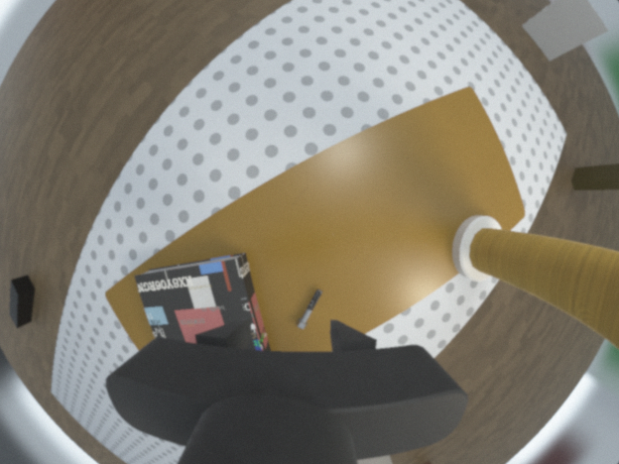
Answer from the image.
Query: I want to know how far the book at (201, 298) is from the camera.
1: 9.6 inches
2: 13.9 inches
3: 20.3 inches
4: 6.6 inches
Result: 1
Query: What's the depth of the bolt at (309, 310) in this frame?
1: 10.7 inches
2: 19.0 inches
Result: 1
Query: How far does the surface at (342, 132) lie from the point of view of this shot?
1: 2.7 inches
2: 5.3 inches
3: 10.5 inches
4: 20.5 inches
Result: 3
Query: Which lies at a shorter distance from the camera: the surface at (143, 335) or the surface at (540, 364)?
1: the surface at (143, 335)
2: the surface at (540, 364)
Result: 1
Query: How far off is the surface at (524, 221) from whoever took this picture?
1: 11.2 inches
2: 20.8 inches
Result: 1
Query: Depth to the surface at (364, 120), please.
1: 10.4 inches
2: 20.5 inches
Result: 1
